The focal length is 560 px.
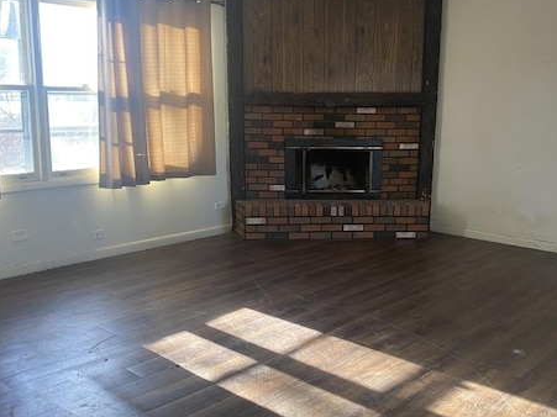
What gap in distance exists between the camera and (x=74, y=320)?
341 centimetres

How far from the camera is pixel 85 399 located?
2511 millimetres

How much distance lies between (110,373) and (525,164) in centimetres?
401

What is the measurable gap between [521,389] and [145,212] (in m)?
3.48

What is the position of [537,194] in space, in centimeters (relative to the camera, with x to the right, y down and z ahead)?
(237, -13, 497)

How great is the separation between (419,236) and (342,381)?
9.80 ft

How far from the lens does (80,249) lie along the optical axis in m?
4.61

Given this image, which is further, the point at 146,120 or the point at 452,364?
the point at 146,120

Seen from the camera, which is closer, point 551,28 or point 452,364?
point 452,364

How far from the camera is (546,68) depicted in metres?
4.78

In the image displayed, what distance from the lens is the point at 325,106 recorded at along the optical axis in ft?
18.0

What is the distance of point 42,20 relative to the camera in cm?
422

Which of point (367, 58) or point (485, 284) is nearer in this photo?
point (485, 284)

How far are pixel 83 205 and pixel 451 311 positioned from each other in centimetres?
296

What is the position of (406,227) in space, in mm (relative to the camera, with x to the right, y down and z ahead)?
(1249, 186, 5360)

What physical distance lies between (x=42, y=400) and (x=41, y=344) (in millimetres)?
619

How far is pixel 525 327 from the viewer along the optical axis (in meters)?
3.23

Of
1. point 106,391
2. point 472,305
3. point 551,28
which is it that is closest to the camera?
point 106,391

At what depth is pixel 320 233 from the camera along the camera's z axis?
5.39 metres

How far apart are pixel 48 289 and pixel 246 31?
2.92m

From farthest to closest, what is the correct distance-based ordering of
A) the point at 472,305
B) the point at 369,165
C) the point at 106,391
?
1. the point at 369,165
2. the point at 472,305
3. the point at 106,391

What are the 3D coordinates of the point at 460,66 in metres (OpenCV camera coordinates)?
(1.78, -1.40, 5.34)

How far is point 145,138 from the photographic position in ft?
15.6
